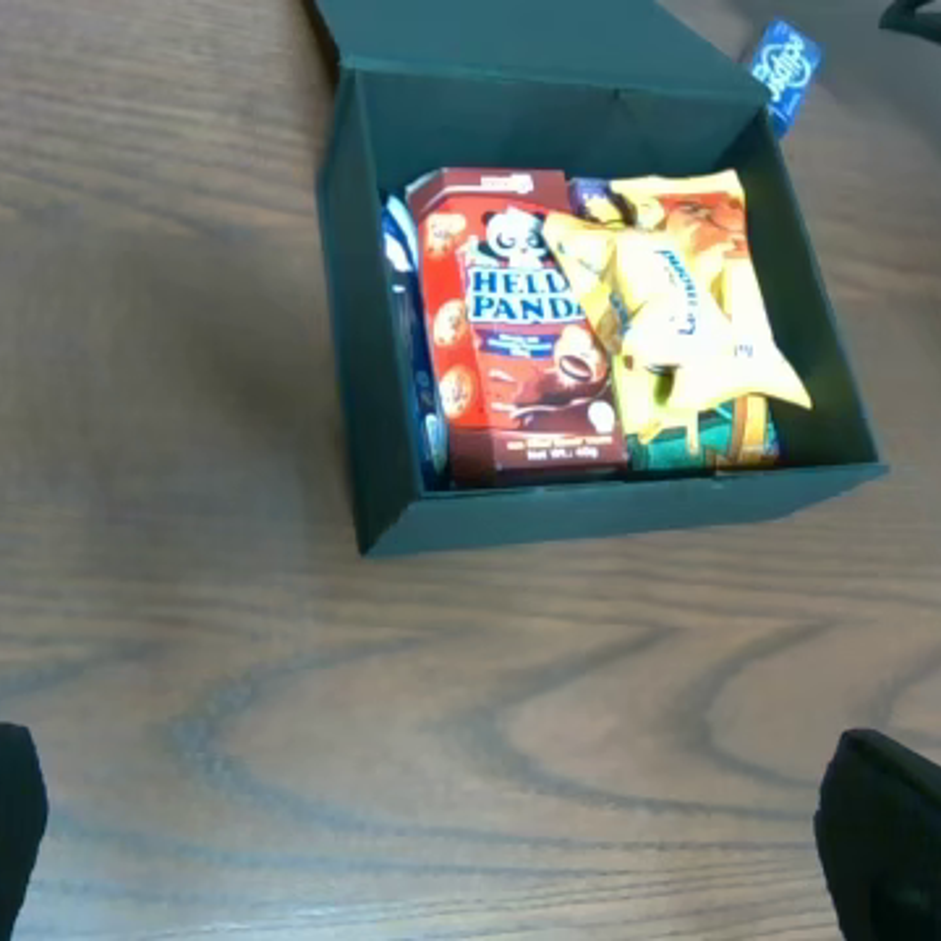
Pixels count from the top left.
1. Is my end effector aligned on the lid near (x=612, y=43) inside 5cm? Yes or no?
no
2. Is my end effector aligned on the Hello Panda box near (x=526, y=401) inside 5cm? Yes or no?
no
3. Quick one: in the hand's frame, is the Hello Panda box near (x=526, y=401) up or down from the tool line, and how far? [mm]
52mm down
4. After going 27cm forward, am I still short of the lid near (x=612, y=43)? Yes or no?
yes
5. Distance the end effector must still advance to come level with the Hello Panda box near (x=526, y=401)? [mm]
roughly 249mm
